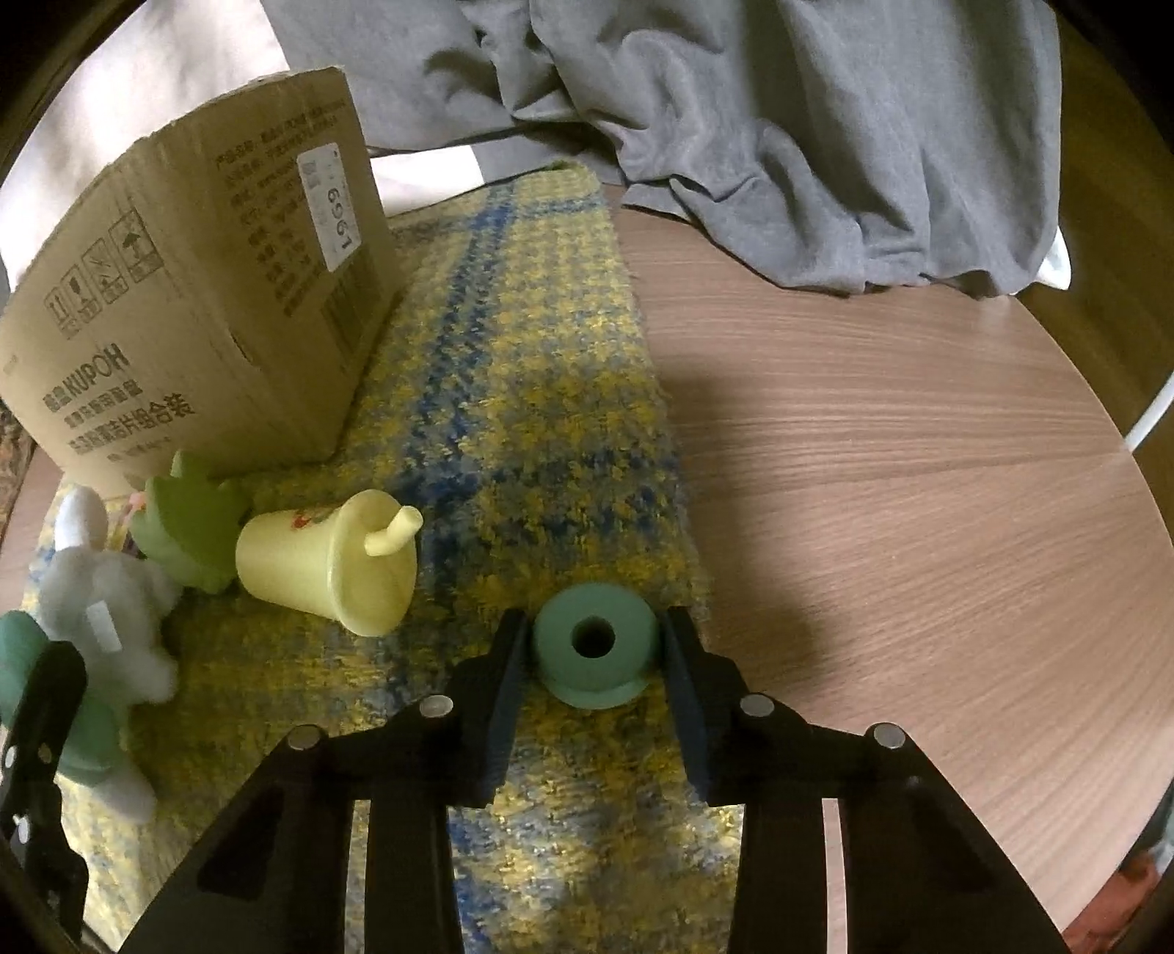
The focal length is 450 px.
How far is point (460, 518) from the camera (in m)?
0.149
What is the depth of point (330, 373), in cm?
16.0
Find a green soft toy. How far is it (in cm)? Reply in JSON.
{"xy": [205, 521], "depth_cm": 12.4}
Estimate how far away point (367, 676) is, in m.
0.120
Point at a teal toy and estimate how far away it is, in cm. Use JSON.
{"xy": [596, 637], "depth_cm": 12.0}
